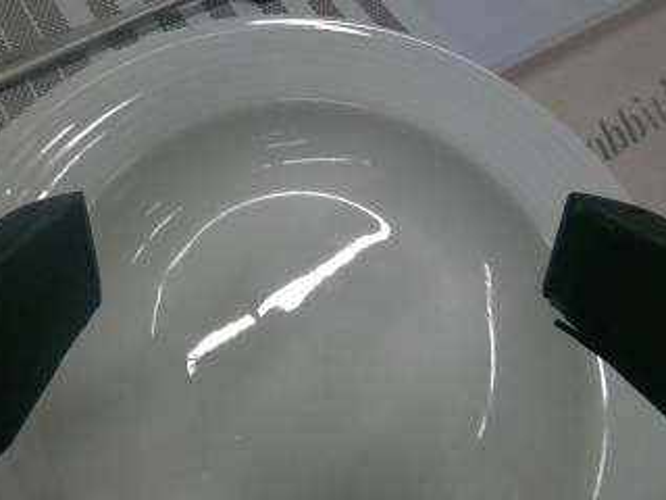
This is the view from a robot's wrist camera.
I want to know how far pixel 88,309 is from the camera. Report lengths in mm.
78 mm
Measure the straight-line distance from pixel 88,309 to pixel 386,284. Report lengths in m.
0.098 m
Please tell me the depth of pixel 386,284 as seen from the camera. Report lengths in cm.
15.4 cm
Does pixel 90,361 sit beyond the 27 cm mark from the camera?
Nope
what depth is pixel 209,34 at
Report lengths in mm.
144 mm
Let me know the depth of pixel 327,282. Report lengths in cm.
15.0 cm
